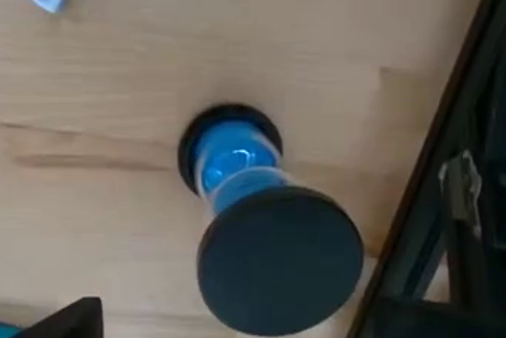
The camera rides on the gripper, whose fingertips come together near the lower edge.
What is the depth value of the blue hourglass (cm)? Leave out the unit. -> 12.1
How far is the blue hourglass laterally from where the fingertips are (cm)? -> right 0.4
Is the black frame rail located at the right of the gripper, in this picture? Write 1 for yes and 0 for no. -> 1
